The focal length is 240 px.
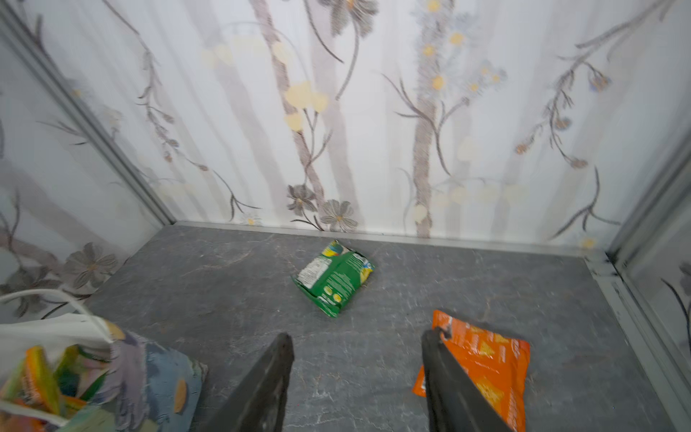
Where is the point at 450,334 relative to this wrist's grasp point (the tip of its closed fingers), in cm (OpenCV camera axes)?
(15.1, 13.7, 29.1)

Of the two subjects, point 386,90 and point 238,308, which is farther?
point 238,308

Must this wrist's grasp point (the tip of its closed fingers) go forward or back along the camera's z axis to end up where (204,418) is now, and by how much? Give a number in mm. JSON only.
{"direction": "back", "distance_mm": 35}

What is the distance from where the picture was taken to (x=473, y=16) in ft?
1.138

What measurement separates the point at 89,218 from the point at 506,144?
987 mm

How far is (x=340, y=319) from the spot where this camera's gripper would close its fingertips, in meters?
0.399

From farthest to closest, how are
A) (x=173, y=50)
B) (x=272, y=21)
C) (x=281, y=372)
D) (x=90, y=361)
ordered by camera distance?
(x=173, y=50)
(x=272, y=21)
(x=90, y=361)
(x=281, y=372)

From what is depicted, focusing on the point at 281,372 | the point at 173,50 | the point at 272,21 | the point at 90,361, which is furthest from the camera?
the point at 173,50

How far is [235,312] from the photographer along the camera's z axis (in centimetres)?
50.9

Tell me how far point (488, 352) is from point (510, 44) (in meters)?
0.424

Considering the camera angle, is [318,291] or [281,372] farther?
[318,291]

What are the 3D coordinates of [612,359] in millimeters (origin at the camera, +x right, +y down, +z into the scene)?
(379, 210, 359)

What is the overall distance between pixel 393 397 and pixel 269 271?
1.166ft

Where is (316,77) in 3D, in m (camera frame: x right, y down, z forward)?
(-0.069, -0.223, 0.448)

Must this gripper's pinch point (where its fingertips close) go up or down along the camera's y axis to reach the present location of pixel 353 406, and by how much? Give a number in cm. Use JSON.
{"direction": "down", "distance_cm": 22.9}

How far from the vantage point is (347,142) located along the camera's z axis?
0.511 metres

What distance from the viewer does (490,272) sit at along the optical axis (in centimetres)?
48.9

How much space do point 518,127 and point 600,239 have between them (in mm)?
302

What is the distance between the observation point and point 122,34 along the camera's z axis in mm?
474

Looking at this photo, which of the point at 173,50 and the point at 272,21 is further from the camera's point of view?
the point at 173,50

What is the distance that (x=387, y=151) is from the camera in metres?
0.501

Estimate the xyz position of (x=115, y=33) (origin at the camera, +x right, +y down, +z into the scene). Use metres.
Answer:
(-0.467, -0.316, 0.475)

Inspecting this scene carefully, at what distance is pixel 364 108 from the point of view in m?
0.462

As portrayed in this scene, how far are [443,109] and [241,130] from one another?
0.430 metres

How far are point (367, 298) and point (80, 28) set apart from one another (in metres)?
0.759

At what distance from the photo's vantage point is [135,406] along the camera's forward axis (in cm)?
24.6

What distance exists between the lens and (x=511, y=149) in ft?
1.454
